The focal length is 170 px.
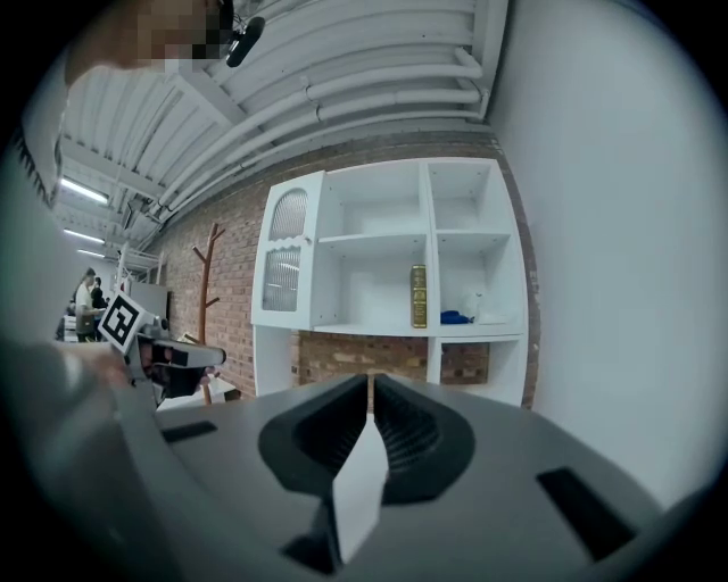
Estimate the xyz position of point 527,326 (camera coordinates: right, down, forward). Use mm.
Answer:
(483, 117, 409)

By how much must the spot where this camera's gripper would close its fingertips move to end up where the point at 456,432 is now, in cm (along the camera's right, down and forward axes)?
(3.7, -0.4, -6.2)

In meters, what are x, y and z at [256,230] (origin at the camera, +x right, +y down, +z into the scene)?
(-0.844, -0.440, 1.119)

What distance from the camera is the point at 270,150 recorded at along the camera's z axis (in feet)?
3.400

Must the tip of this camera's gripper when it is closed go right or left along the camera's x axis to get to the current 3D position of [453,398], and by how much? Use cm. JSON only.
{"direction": "right", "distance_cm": 4.7}

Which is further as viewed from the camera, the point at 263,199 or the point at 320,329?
the point at 263,199

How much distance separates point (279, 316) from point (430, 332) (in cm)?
52.6

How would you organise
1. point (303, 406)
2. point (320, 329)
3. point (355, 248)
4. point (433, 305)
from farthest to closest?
point (355, 248)
point (320, 329)
point (433, 305)
point (303, 406)

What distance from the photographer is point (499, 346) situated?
539mm

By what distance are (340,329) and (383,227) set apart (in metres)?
0.521

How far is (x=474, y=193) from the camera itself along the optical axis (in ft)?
2.240

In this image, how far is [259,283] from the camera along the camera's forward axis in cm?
63.6

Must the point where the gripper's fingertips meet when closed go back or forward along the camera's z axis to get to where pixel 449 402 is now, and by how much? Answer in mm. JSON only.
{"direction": "back", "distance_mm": 42}

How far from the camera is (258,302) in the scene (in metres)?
0.626

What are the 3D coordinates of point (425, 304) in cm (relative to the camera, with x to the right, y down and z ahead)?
(19.4, 5.3, 56.9)

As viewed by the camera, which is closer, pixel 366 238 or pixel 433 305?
pixel 433 305

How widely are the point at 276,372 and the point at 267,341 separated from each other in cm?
17.0

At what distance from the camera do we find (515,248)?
447mm

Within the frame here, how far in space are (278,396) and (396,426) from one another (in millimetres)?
64

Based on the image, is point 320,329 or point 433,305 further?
point 320,329

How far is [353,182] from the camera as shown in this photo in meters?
0.691

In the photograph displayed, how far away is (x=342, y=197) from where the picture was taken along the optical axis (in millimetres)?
791

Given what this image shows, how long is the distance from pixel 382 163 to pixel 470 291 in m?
0.648

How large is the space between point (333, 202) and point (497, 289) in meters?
0.785

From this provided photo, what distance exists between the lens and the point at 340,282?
0.810 meters

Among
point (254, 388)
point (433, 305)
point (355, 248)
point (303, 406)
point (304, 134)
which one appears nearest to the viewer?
point (303, 406)

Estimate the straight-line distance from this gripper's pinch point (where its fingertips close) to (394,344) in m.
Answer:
0.739
